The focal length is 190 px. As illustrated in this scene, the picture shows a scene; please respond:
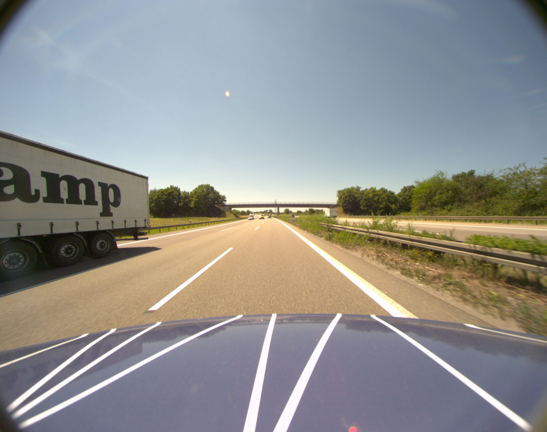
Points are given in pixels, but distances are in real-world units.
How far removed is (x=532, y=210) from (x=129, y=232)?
43003mm

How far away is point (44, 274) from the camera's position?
6289mm

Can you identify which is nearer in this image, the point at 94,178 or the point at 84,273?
the point at 84,273

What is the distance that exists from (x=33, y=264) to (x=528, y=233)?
24528 millimetres

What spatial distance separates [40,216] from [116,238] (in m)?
2.96

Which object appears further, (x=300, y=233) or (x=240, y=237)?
(x=300, y=233)

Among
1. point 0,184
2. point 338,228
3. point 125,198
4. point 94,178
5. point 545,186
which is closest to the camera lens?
point 0,184

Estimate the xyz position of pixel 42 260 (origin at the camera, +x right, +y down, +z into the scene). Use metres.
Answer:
(-7.17, 1.29, 5.93)

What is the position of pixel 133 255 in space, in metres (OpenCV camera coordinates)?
(-6.60, 1.76, 8.98)

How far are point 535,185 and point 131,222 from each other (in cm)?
4178

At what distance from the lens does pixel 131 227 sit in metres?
9.65

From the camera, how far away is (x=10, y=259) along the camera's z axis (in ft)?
17.1

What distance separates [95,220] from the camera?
25.2 ft

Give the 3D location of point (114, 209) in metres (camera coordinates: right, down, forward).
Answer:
(-7.22, -0.37, 8.68)

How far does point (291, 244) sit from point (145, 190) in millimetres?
8720

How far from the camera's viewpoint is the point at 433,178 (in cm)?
3979

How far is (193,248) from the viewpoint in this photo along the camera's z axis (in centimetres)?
1044

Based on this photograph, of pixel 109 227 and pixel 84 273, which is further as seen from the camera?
pixel 109 227

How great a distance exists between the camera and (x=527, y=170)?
84.3 feet

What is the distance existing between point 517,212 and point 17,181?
146ft

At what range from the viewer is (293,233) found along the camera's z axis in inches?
650

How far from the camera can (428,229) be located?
56.8 feet

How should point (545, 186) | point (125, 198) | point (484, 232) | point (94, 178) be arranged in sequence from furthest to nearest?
point (545, 186) → point (484, 232) → point (125, 198) → point (94, 178)
